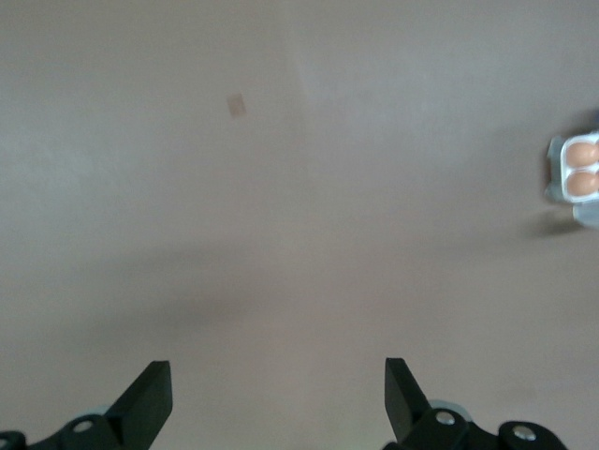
**Give the depth of the box at (560, 151) relative to the camera. (in m) Digits only.**
0.549

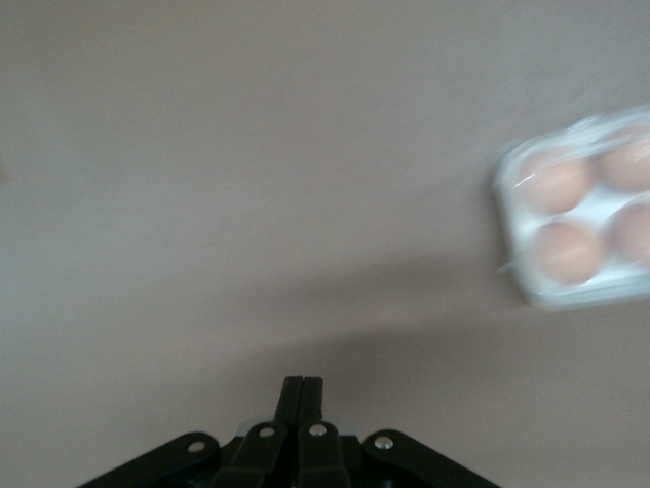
**Give the depth of the box at (581, 210) relative to the camera. (in m) Digits only.**
0.227

